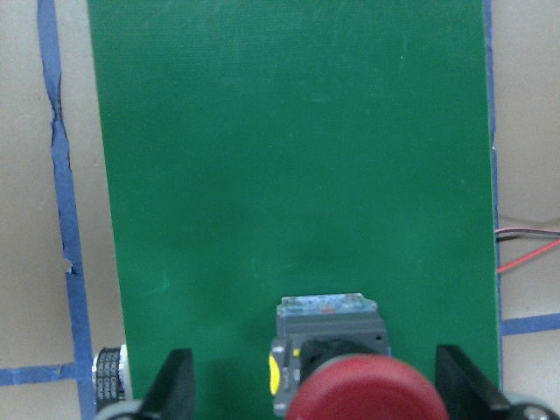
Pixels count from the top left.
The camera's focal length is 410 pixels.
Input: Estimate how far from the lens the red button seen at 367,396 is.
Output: around 11 cm
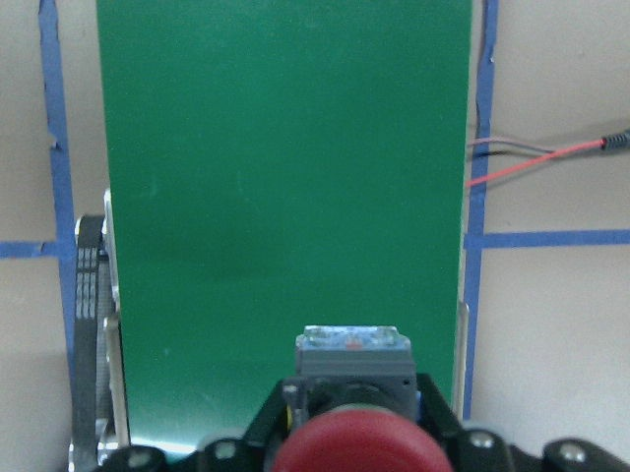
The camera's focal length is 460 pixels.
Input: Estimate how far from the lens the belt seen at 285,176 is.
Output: around 19 cm
